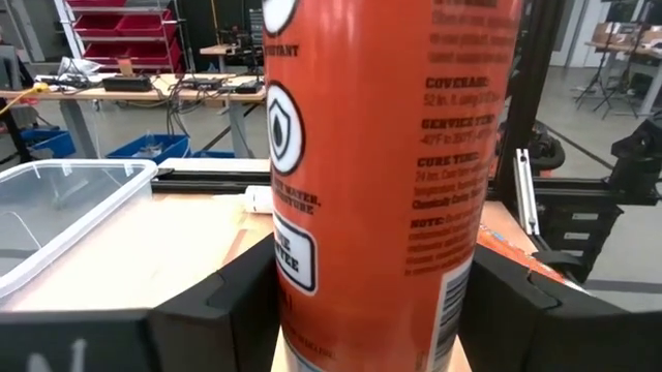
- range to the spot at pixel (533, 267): 40.2 cm.
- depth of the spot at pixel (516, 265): 7.8 cm.
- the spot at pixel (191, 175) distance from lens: 71.5 cm.
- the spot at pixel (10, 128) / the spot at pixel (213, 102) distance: 161.6 cm.
